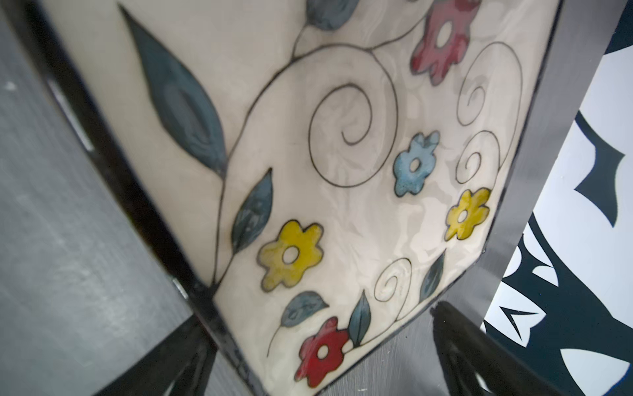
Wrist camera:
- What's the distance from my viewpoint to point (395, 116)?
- The depth is 0.10 m.
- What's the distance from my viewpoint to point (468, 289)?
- The depth is 0.34 m.
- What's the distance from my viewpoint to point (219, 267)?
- The depth is 0.08 m.
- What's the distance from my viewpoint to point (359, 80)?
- The depth is 0.09 m.
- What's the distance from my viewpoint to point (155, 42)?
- The depth is 0.05 m.
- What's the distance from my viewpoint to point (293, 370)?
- The depth is 0.13 m.
